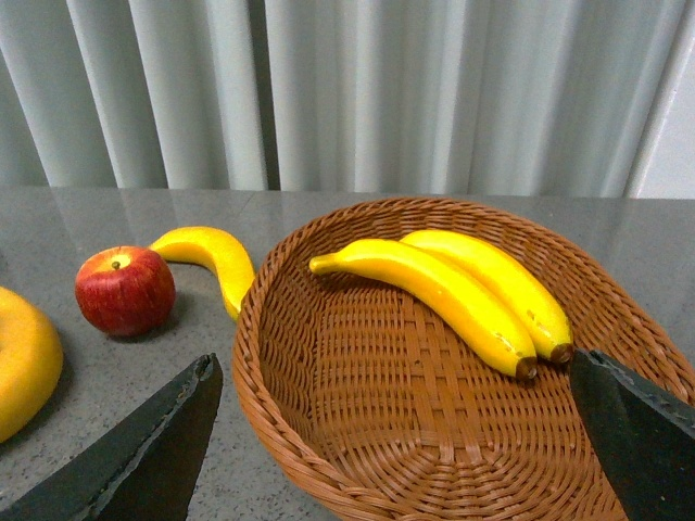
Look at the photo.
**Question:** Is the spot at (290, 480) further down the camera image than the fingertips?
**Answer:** yes

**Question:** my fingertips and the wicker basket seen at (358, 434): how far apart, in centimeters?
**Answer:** 17.5 cm

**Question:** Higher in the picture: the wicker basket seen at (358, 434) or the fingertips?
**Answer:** the fingertips

